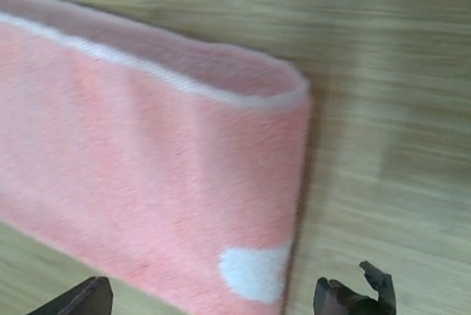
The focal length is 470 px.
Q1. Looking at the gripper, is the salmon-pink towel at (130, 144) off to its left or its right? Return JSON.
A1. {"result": "left"}

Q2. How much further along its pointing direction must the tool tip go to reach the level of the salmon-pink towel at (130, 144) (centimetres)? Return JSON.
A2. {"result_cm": 7.6}

